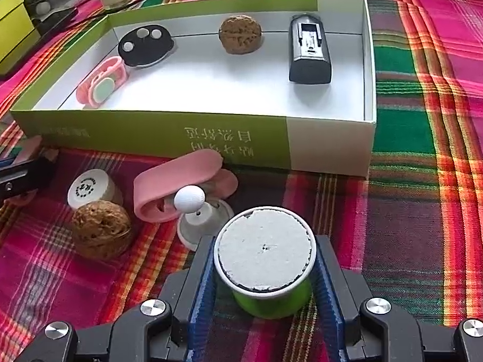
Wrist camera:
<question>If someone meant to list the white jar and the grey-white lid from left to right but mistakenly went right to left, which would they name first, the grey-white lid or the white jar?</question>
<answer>the grey-white lid</answer>
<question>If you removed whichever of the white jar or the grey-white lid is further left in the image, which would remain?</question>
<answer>the grey-white lid</answer>
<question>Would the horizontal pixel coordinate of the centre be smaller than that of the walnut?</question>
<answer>no</answer>
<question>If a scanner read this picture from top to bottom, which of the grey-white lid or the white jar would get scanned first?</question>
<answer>the white jar</answer>
